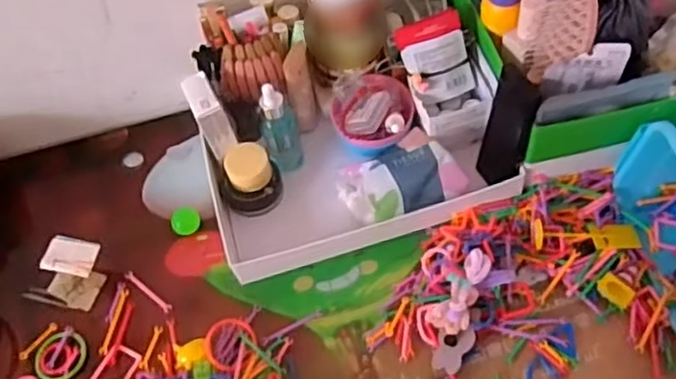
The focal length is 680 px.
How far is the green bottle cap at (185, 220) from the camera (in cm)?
71.2
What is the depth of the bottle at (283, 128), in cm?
70.4
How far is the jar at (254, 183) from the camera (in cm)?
71.1
